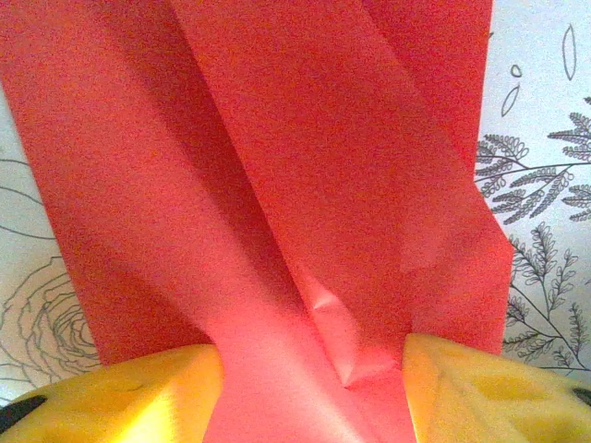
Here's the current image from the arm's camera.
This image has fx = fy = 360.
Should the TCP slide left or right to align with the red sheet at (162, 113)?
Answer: Left.
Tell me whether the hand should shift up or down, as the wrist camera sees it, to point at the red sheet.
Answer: Up.
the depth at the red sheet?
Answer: 2.7 inches.
